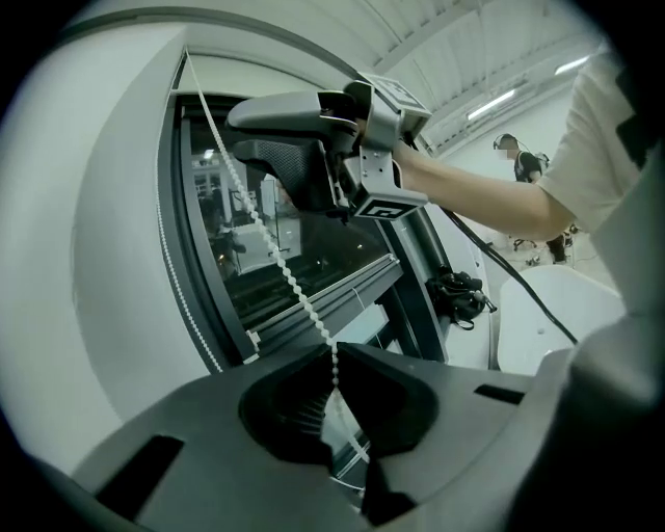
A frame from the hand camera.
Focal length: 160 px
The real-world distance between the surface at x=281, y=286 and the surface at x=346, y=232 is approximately 30.1 cm.
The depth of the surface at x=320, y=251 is 46.4 cm.
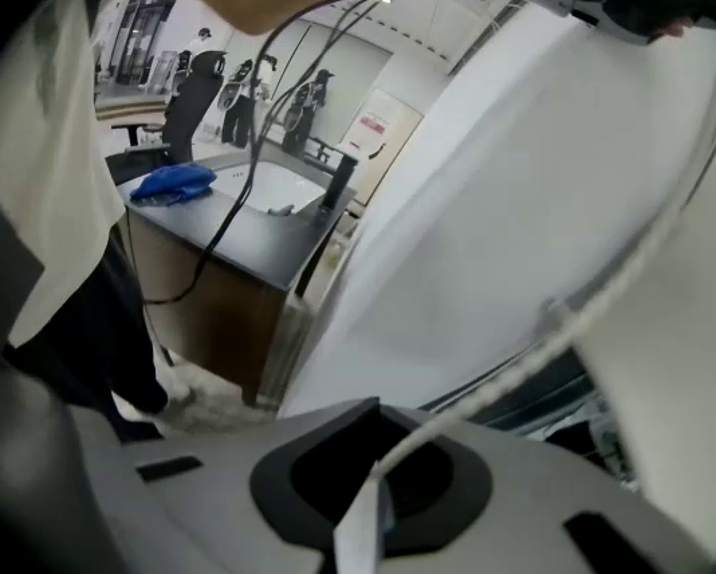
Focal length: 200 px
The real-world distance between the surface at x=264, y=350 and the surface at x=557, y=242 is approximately 49.7 cm.
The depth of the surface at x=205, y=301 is 32.9 cm.
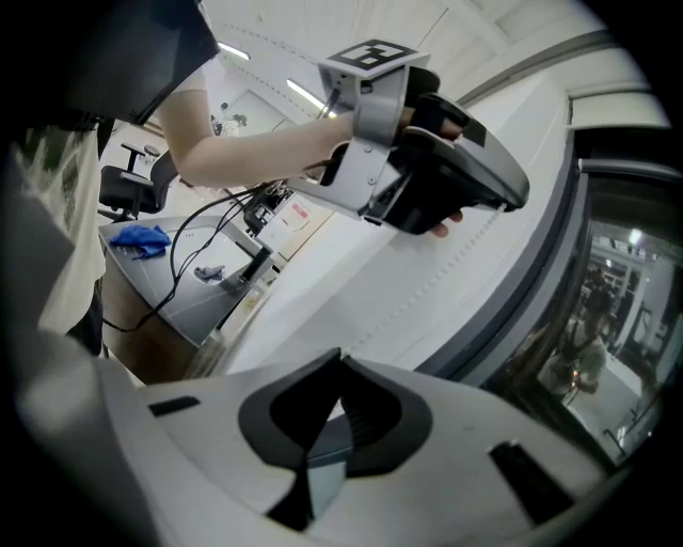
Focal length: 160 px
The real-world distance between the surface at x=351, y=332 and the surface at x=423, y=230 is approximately 15.8 cm.
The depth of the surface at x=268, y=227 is 150.6 cm.
